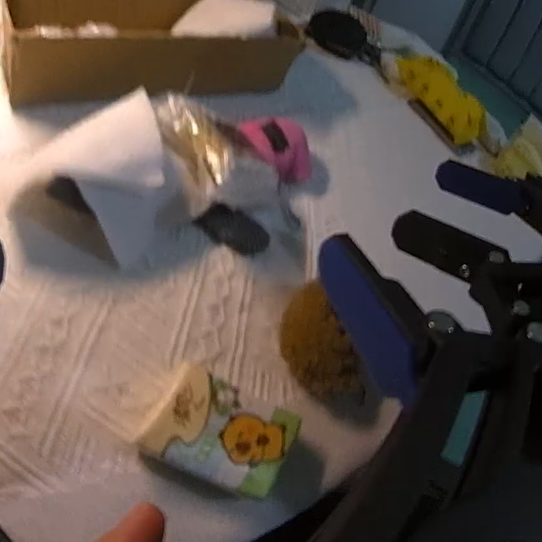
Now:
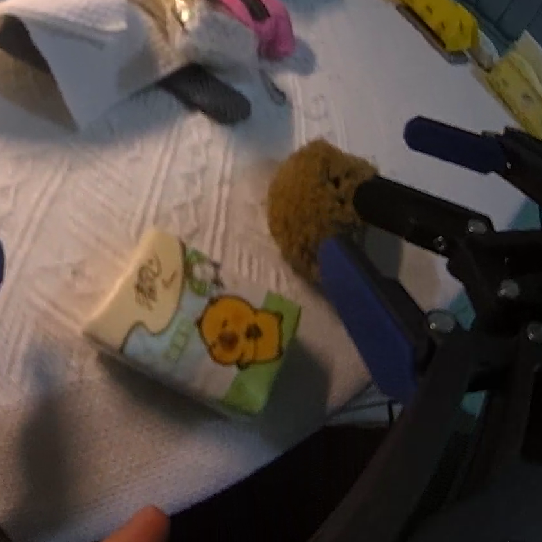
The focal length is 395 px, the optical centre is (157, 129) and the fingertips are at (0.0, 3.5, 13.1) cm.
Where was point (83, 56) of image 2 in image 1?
[125, 205]
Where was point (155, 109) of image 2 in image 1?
[186, 244]
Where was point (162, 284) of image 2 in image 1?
[193, 407]
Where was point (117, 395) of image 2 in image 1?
[155, 483]
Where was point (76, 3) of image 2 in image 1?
[119, 159]
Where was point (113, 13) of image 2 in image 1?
[152, 166]
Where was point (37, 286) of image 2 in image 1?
[91, 402]
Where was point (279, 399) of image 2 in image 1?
[280, 486]
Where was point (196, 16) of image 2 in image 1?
[225, 169]
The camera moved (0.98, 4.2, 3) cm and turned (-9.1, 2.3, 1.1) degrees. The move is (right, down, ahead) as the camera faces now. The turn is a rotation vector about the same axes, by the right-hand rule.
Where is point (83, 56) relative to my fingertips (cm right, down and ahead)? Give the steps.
Match in image 1: (125, 205)
Lens distortion: small
With the camera's turn undone = (125, 205) rotated by (9.1, -2.3, -1.1) degrees = (111, 142)
Parallax in y = 142 - 56 = 86 px
Pixels from centre = 142 - 129 = 13 px
Depth = (focal length * move down - pixels from centre * move ahead) / parallax = (395 * 4.2 - 13 * 3) / 86 = (1659 - 39) / 86 = 1620 / 86 = 18.8 cm
Right of the camera = (x - centre x) * depth / focal length = (83 - 157) * 18.8 / 395 = -3.5 cm
Down from the camera = (y - centre y) * depth / focal length = (56 - 129) * 18.8 / 395 = -3.5 cm
From the fingertips = (right, down, depth) - fingertips = (-3.5, -3.5, 18.8) - (0.0, 3.5, 13.1) = (-3.5, -7.0, 5.7) cm
If I closed now, would that point be between the fingertips? no
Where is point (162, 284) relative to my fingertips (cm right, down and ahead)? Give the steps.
Match in image 1: (193, 407)
Lens distortion: too large to triangulate
Depth: about 11.9 cm
Right of the camera: about 0.1 cm
Down from the camera: about 5.0 cm
From the fingertips = (right, down, depth) - fingertips = (0.1, 5.0, 11.9) - (0.0, 3.5, 13.1) = (0.1, 1.5, -1.2) cm
If I closed now, would that point be between the fingertips? maybe
